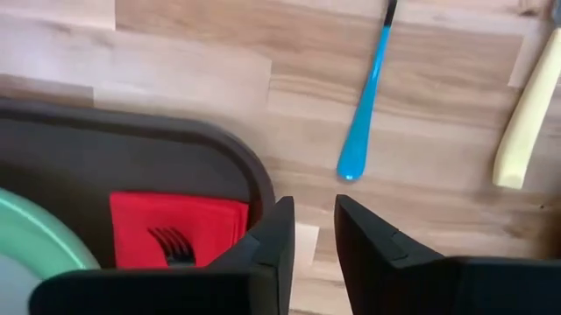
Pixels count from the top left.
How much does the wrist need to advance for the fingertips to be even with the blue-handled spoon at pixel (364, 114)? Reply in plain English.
Approximately 11 cm.

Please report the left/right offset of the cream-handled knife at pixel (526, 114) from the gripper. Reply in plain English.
Just about 16 cm right.

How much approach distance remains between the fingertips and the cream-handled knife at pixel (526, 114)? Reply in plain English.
Approx. 10 cm.

